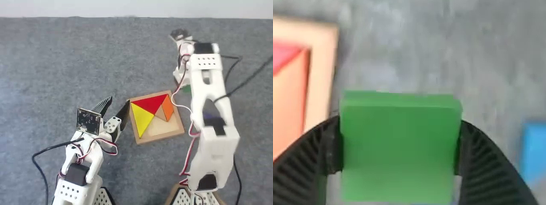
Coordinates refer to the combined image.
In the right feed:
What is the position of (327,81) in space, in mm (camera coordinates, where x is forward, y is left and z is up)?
(157, 36, 9)

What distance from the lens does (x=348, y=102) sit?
0.372ft

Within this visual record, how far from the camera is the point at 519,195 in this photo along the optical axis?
9.3 cm

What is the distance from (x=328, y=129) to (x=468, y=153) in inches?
1.72

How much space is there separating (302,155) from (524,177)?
0.402ft

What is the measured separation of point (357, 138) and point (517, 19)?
84 mm

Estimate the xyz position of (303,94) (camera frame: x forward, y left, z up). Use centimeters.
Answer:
(15.9, 4.7, 0.3)

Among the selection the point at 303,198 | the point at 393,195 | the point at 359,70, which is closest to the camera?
the point at 303,198

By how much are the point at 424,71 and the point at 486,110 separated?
1.40 inches

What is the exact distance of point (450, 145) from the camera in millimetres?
122

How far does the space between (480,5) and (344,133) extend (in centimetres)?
7.7

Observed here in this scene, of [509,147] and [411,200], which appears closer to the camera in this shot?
[411,200]

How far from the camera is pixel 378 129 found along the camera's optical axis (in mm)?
117

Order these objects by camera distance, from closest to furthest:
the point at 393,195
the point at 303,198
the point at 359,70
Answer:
the point at 303,198, the point at 393,195, the point at 359,70

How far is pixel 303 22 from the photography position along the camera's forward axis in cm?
14.7

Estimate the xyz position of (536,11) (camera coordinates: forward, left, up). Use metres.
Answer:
(0.150, -0.053, 0.038)

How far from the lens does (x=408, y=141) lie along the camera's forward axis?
120 mm

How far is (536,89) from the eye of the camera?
0.546 feet

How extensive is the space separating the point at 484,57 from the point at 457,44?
1.3 centimetres

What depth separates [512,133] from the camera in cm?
17.7

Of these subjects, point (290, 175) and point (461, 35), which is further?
point (461, 35)

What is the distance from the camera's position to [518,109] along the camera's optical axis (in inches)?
6.72

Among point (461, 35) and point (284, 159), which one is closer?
point (284, 159)
